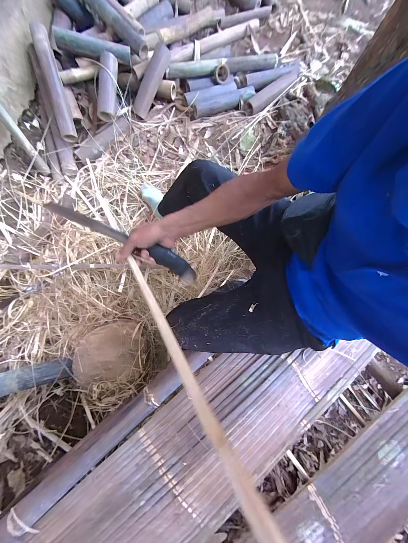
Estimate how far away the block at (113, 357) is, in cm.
74.3
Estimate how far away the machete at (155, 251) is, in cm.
42.9
